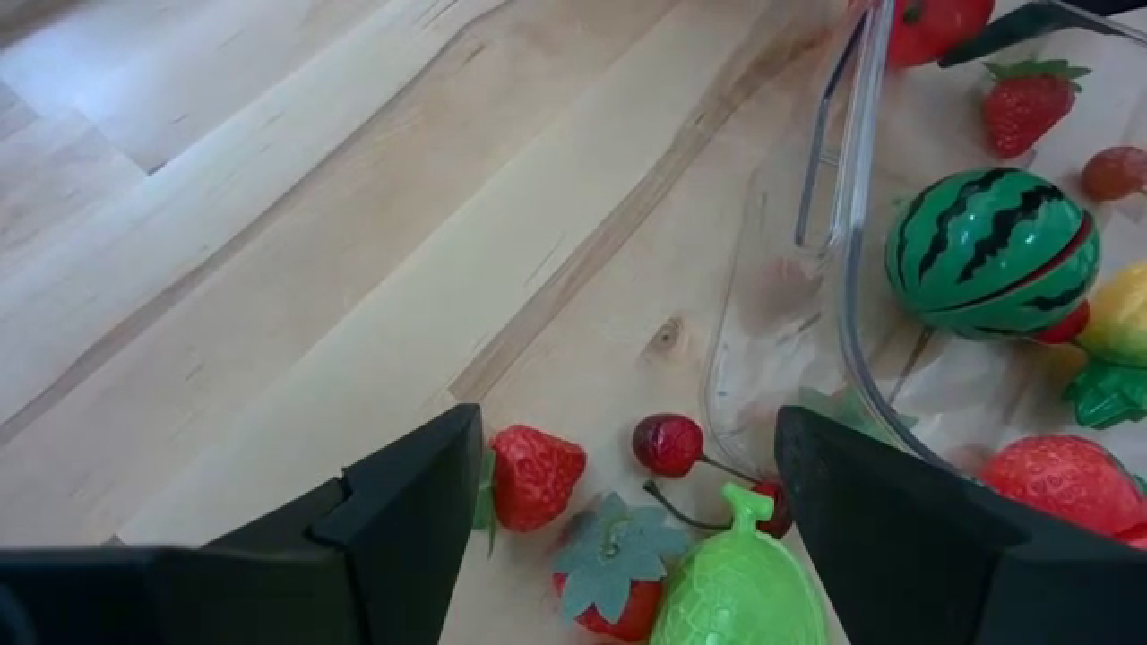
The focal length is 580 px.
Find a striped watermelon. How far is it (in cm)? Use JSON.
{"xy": [990, 251], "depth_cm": 18.6}
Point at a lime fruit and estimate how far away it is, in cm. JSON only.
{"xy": [744, 583], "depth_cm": 16.1}
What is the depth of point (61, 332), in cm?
18.7
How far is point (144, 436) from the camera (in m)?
0.18
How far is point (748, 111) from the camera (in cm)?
25.8
